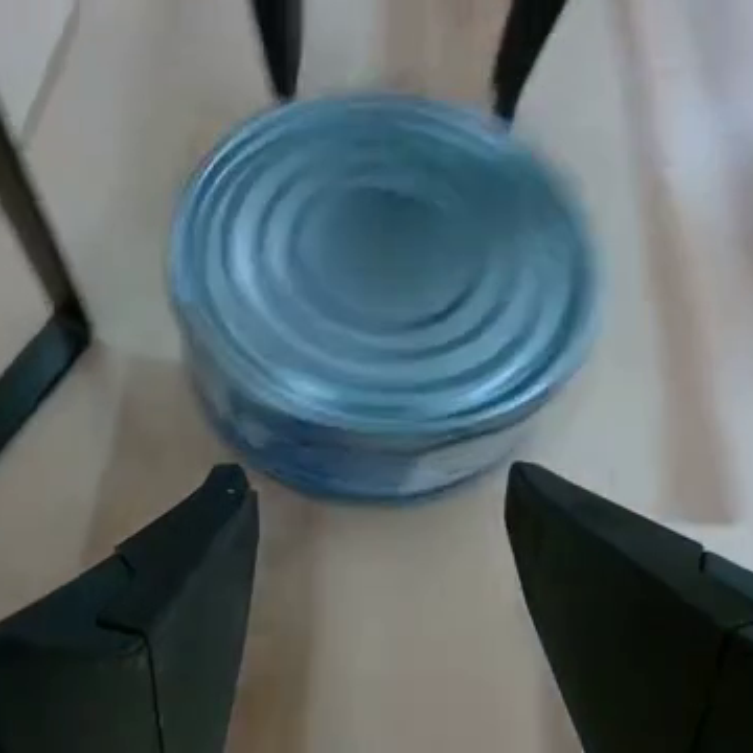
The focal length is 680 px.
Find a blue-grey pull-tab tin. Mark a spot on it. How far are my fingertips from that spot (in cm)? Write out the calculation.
Where the fingertips would meet: at (383, 501), depth ≈ 11.0 cm
Blue-grey pull-tab tin: at (381, 260), depth ≈ 12.3 cm
Ahead = object depth - fingertip depth = 12.3 - 11.0 = 1.3 cm
Right of the fingertips ≈ 0.1 cm
Down from the fingertips ≈ -4.1 cm
Total distance = √(ahead² + right² + down²) = √(1.3² + 0.1² + (-4.1)²) = 4.3 cm
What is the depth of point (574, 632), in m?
0.08
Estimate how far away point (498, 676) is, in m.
0.12
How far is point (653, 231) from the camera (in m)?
0.18
